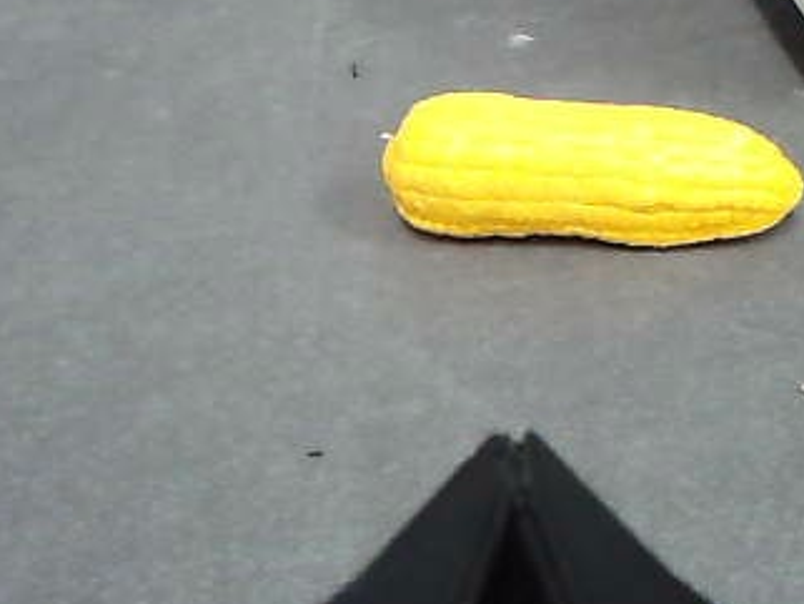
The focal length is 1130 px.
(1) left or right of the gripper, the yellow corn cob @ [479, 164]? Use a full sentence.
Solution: For alignment with the yellow corn cob, the direction of travel is left.
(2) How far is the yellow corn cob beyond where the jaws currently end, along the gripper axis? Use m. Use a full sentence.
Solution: Depth-wise, along the approach, the yellow corn cob lies in front of the fingers by 0.243 m.
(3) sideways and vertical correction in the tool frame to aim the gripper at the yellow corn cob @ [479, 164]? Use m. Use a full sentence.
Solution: To line the gripper up with the yellow corn cob @ [479, 164] in its own frame, it should move 0.011 m to the left and 0.032 m down.
